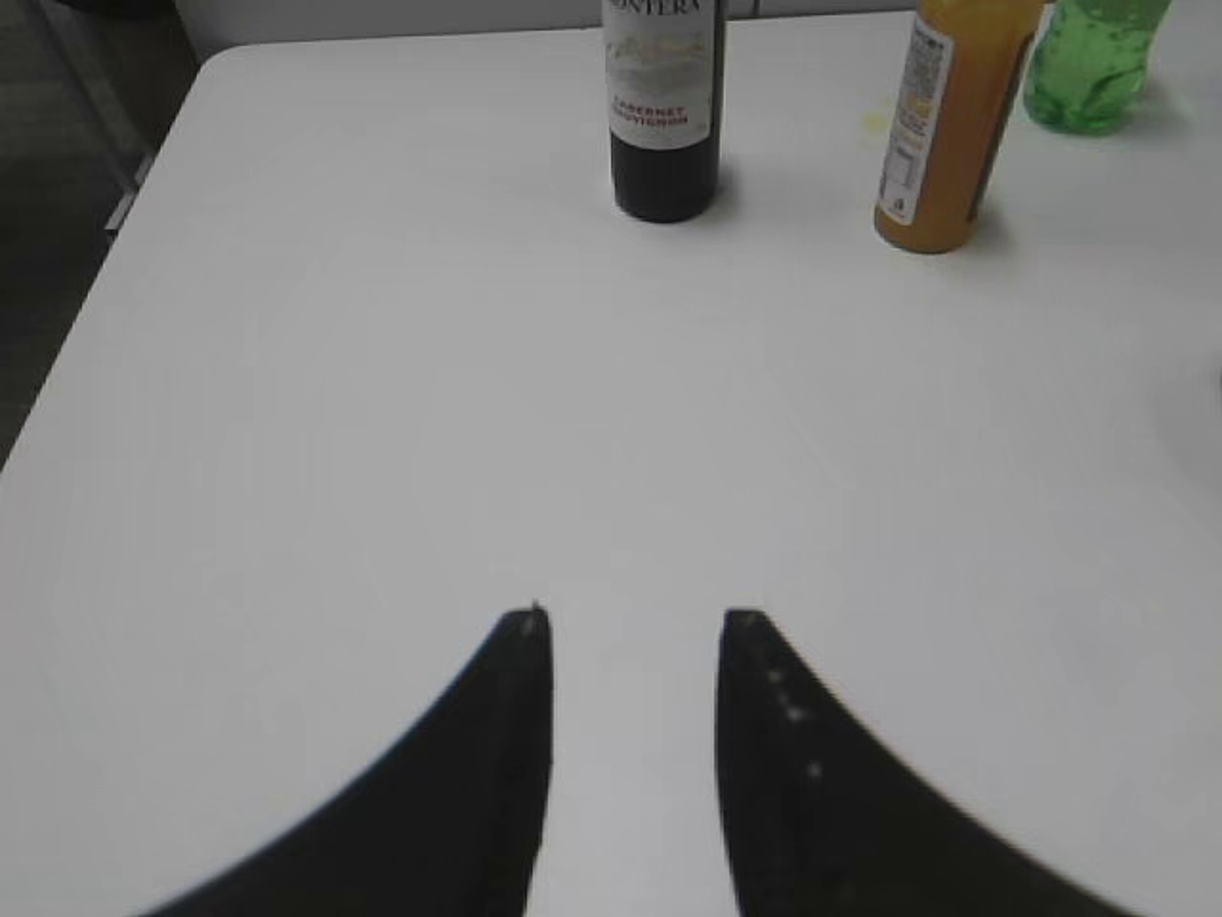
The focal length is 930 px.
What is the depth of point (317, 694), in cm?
36.3
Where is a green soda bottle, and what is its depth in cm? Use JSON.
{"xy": [1093, 67], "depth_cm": 51.6}
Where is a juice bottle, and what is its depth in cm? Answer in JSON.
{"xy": [949, 119], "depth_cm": 43.7}
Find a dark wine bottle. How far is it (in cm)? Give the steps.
Location: (665, 106)
Edge pixels: (608, 111), (720, 111)
Size in the image = 720 - 608 = 112 px
Physical size ≈ 5.7 cm
Distance from the camera = focal length * physical size / size in the image = 930 * 5.7 / 112 = 47.3 cm
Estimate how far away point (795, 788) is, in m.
0.079
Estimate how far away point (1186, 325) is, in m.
0.447
